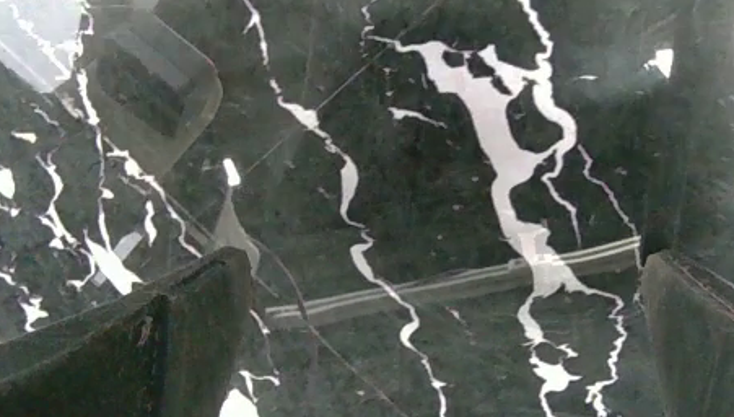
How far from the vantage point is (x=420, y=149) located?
14.6 cm

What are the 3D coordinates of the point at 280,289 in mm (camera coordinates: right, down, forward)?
(-20, 19, 173)

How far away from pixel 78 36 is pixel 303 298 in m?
0.074

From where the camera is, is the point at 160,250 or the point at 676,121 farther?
the point at 160,250

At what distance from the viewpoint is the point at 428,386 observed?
0.582ft

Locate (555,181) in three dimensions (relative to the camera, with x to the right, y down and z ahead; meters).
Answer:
(0.039, -0.005, 0.141)

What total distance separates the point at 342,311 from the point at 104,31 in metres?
0.079

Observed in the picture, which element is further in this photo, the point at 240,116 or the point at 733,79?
the point at 240,116

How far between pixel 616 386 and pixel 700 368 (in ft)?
0.190

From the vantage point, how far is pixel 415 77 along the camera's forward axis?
0.453 feet

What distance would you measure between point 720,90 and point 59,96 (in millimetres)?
136

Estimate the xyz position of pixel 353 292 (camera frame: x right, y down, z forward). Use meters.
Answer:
(-0.002, 0.020, 0.168)

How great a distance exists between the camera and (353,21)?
0.136 metres

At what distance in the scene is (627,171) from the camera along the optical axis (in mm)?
136

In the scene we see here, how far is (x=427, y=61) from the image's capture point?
13.6 centimetres

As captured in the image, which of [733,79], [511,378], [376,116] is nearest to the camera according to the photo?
[733,79]

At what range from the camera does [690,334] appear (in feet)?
0.370

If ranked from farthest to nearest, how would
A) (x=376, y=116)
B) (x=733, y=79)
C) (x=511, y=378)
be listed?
(x=511, y=378)
(x=376, y=116)
(x=733, y=79)

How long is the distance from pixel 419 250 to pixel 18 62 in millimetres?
93

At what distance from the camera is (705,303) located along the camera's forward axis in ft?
0.345

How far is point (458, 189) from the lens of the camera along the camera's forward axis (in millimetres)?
148

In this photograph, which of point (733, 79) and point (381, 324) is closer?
point (733, 79)

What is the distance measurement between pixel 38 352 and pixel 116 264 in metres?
0.088
